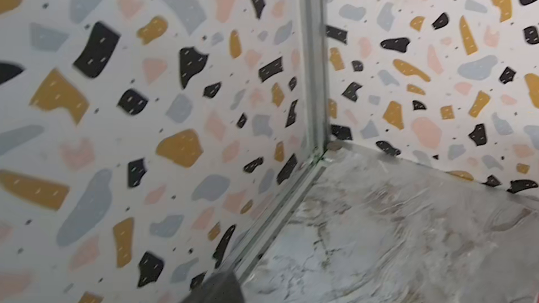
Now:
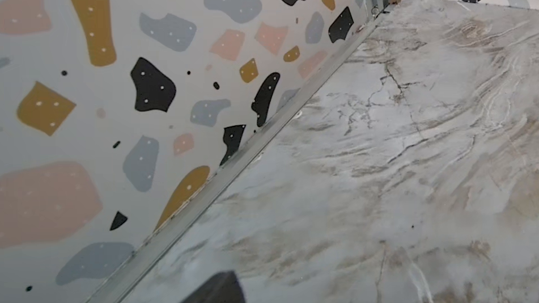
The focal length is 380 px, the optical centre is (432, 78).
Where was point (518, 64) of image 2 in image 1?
[412, 236]
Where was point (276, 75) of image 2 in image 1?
[233, 227]
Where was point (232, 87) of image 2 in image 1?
[201, 247]
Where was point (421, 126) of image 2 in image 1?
[338, 293]
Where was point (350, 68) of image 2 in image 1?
[292, 230]
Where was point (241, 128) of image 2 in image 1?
[203, 275]
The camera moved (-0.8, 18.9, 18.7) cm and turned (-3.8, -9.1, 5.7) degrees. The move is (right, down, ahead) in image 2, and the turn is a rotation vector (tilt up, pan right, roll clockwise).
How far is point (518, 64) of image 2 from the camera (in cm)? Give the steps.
In image 1: (412, 236)
Lens distortion: small, but non-square pixels can throw off triangulation
Depth by eye ~ 38.3 cm
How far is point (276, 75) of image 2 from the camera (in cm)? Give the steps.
In image 1: (233, 227)
Lens distortion: small, but non-square pixels can throw off triangulation
Depth by eye ~ 41.8 cm
